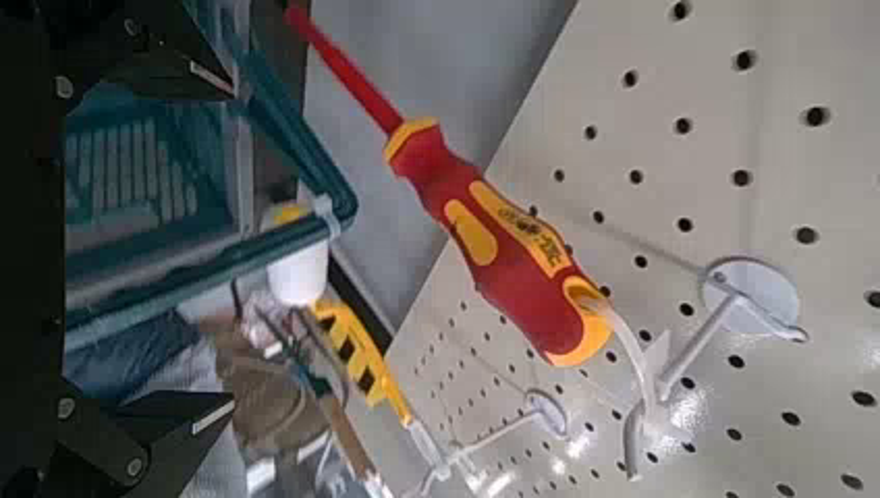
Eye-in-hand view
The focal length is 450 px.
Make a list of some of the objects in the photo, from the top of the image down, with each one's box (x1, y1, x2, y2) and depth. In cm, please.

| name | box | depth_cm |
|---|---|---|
| white pegboard | [388, 0, 880, 498] | 18.2 |
| red and yellow screwdriver | [284, 4, 612, 367] | 13.5 |
| white plastic bottle | [262, 201, 330, 307] | 30.8 |
| white pegboard hook | [623, 259, 807, 481] | 17.9 |
| white pegboard hook | [405, 390, 569, 498] | 31.1 |

